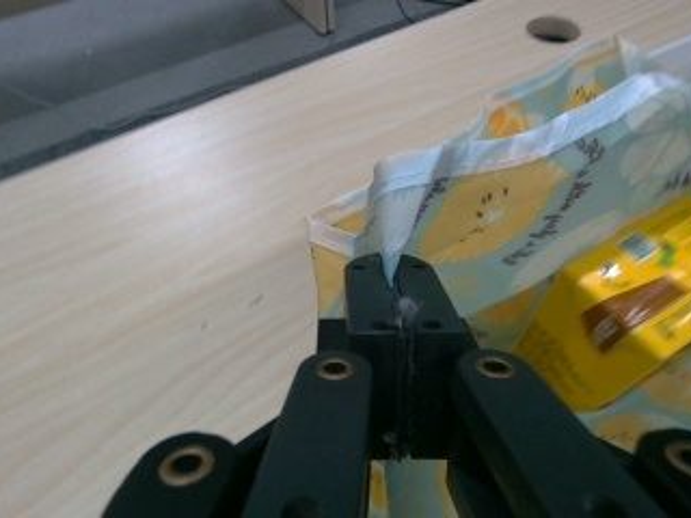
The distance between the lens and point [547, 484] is 4.9 cm.
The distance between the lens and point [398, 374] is 8.2 cm.
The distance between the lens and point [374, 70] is 41.1 cm.
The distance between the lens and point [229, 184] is 34.2 cm.
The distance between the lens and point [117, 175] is 35.6 cm.
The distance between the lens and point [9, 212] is 34.2 cm.
